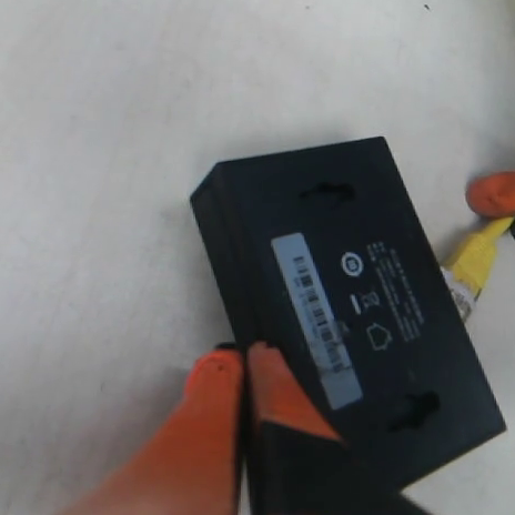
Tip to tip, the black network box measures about 7.5 centimeters.
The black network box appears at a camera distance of 12.0 centimeters.
